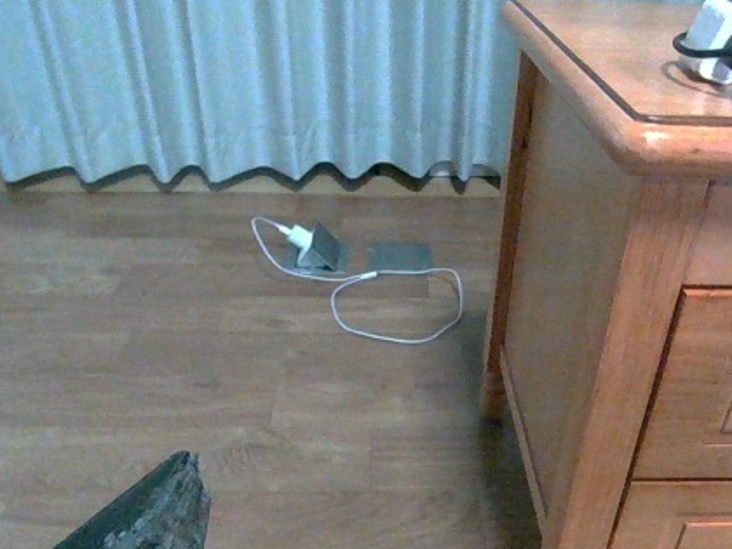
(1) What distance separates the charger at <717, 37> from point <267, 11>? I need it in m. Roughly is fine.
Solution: 1.22
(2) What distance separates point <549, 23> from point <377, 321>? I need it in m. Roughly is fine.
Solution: 0.67
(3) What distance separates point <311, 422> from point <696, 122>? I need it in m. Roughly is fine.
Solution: 0.70
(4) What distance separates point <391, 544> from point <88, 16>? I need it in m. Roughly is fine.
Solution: 1.23
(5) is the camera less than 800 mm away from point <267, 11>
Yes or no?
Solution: No.
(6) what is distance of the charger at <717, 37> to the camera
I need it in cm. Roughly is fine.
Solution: 38
